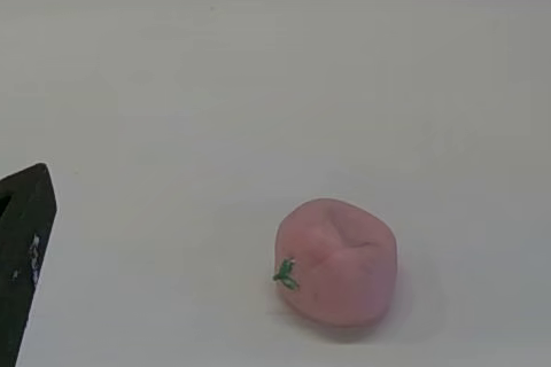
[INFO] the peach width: 5 centimeters.
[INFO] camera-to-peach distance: 31 centimeters.
